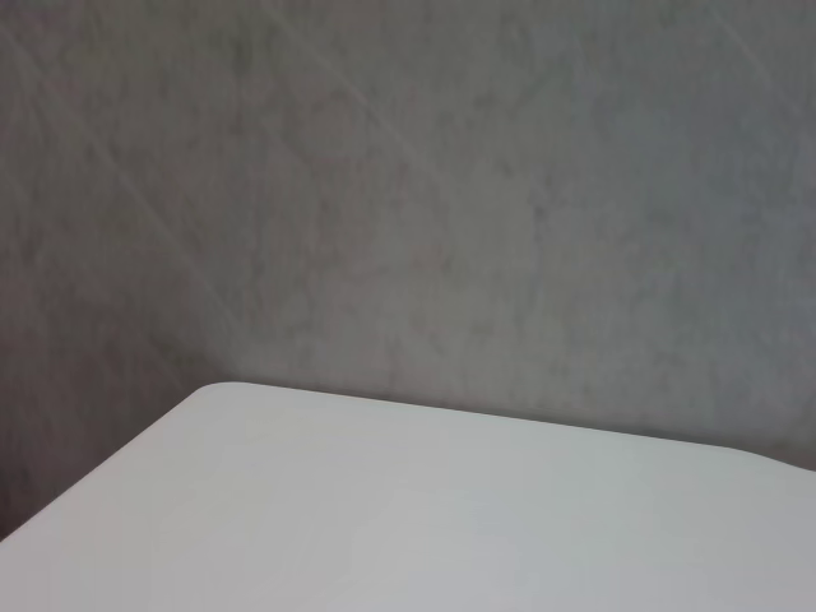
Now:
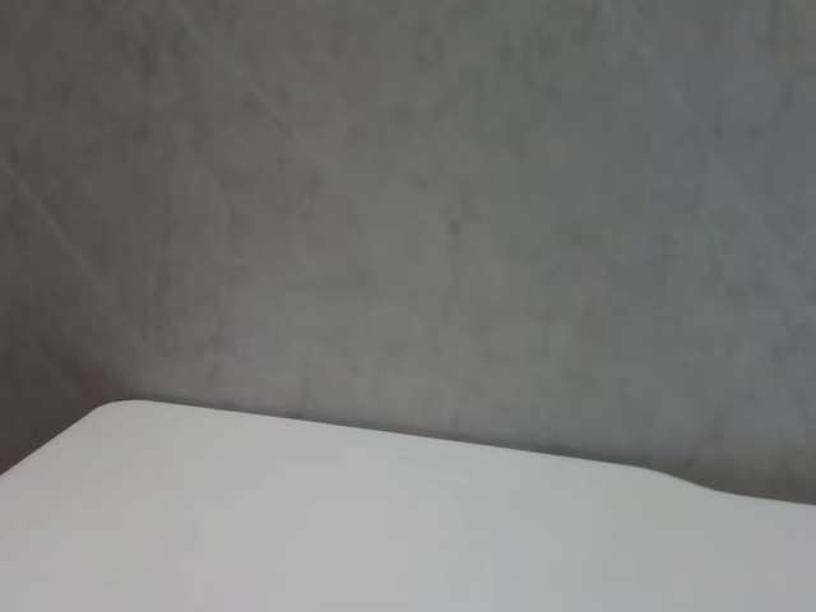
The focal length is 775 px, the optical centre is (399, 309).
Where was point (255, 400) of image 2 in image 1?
[345, 382]
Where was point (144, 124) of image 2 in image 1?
[239, 117]
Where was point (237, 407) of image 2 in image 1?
[328, 389]
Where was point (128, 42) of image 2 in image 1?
[222, 38]
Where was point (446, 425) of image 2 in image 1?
[533, 406]
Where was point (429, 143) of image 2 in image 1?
[515, 127]
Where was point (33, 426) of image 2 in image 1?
[136, 407]
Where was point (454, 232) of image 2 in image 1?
[540, 215]
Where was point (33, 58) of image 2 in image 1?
[133, 56]
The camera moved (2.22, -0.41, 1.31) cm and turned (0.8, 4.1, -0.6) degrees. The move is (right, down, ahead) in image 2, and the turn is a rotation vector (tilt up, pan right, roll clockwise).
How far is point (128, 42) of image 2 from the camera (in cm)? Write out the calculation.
In image 1: (222, 38)
Lens distortion: small
Corrected for the turn = (222, 38) rotated by (-0.8, -4.1, 0.6) degrees = (166, 43)
Disparity in x = 166 - 128 = 38 px
Pixels from centre = 166 - 399 = -233 px
Depth = (focal length · move right - pixels from centre · move ahead) / disparity = (775 · 2.22 - (-233) · 1.31) / 38 = (1720.5 - (-305.23)) / 38 = 2025.73 / 38 = 53.3 cm
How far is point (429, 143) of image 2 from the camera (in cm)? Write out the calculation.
In image 1: (515, 127)
Lens distortion: small
Corrected for the turn = (515, 127) rotated by (-0.8, -4.1, 0.6) degrees = (460, 141)
Disparity in x = 460 - 429 = 31 px
Pixels from centre = 460 - 399 = 61 px
Depth = (focal length · move right - pixels from centre · move ahead) / disparity = (775 · 2.22 - 61 · 1.31) / 31 = (1720.5 - 79.91) / 31 = 1640.59 / 31 = 52.9 cm
